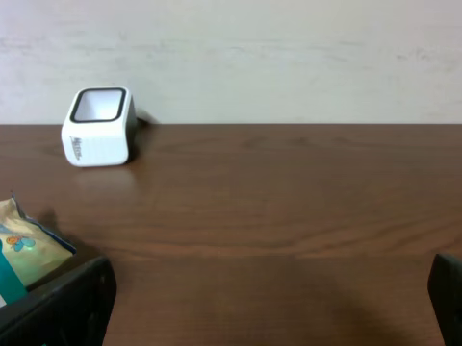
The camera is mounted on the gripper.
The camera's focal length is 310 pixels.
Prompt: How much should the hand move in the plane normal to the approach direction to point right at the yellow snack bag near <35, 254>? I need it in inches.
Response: left: 7.4 inches / down: 3.6 inches

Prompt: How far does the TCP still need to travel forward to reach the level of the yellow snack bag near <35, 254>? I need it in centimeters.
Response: 12.5 centimeters

